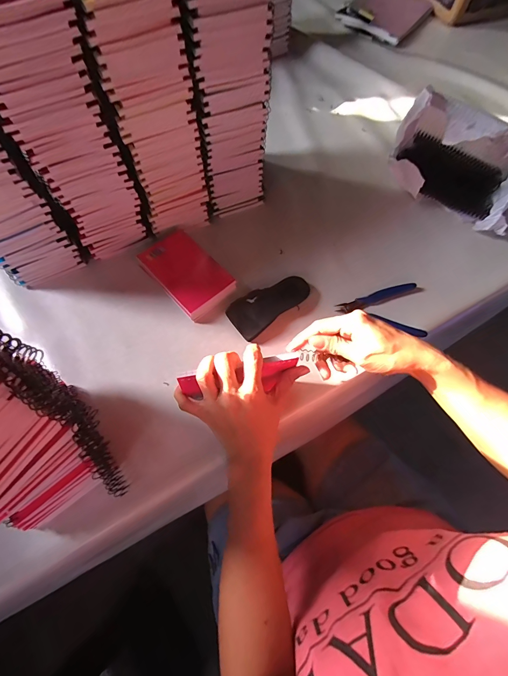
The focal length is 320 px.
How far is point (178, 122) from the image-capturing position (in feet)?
1.231

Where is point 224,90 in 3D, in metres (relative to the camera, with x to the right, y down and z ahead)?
(-0.034, -0.292, 0.372)

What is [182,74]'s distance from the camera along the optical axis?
33.6 cm

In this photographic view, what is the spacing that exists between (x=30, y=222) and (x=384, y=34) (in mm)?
864

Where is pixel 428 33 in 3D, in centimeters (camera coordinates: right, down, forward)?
(42.8, -74.9, 77.8)

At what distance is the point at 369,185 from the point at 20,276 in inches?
22.38

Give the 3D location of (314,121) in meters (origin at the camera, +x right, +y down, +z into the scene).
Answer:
(0.119, -0.430, 0.626)

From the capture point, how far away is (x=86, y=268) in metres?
0.478

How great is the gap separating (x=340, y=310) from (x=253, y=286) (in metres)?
0.132

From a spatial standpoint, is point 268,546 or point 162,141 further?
point 162,141

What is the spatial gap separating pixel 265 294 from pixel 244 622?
354 millimetres

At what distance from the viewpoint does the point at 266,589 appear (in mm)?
286

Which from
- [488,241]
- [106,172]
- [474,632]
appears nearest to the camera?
[474,632]

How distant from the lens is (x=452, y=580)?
0.238 m

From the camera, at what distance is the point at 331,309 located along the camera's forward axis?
17.89 inches

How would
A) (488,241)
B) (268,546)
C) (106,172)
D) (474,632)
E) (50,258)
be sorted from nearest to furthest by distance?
1. (474,632)
2. (268,546)
3. (106,172)
4. (50,258)
5. (488,241)

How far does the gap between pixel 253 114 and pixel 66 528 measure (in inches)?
20.88

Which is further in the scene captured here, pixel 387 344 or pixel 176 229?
pixel 176 229

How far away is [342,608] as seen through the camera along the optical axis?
10.53 inches

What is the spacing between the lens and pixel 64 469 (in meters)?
0.305

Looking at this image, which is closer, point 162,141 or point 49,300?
point 162,141

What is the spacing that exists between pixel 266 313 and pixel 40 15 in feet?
1.152

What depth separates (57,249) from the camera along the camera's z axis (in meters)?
0.436
